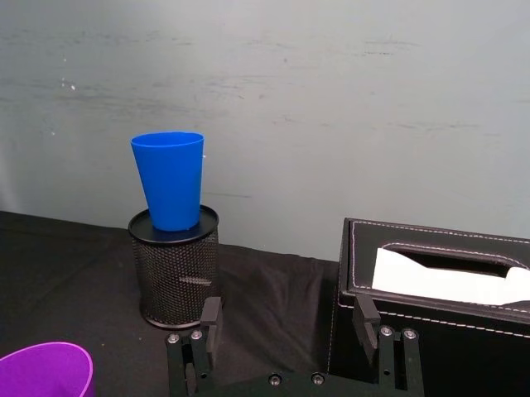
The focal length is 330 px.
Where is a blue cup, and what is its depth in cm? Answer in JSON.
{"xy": [168, 157], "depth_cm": 26.1}
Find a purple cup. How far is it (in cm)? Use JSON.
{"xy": [54, 368], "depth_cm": 19.9}
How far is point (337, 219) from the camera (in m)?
0.719
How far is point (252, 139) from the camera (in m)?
0.694
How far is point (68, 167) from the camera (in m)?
0.832
